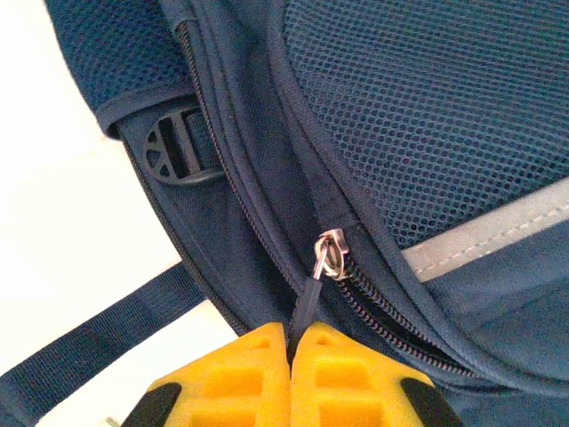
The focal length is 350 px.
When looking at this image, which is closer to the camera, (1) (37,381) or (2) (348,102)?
(2) (348,102)

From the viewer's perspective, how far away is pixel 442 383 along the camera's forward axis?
0.119m

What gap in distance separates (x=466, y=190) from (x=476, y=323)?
0.137 feet

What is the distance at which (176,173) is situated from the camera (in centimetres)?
14.3

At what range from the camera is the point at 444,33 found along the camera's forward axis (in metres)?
0.113

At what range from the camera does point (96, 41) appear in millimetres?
141

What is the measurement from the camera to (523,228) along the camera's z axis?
101mm

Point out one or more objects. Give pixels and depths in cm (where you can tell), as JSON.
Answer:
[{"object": "black plastic buckle", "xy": [182, 147], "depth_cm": 14.2}, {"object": "thin dark pull cord", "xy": [302, 303]}, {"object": "metal zipper slider", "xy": [331, 253]}]

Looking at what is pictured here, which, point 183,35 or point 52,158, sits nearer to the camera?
point 183,35

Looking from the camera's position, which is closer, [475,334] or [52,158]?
[475,334]

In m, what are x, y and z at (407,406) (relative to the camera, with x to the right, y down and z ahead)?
(0.020, 0.031, 0.055)

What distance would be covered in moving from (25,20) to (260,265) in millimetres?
179

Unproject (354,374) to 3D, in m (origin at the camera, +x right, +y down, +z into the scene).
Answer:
(0.014, 0.033, 0.071)

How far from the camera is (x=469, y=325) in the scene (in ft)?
0.353

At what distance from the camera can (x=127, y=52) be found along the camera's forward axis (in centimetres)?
14.0

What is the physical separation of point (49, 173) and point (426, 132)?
18.0cm

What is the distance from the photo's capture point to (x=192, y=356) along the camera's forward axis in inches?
7.20

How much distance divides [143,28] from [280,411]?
0.494 feet
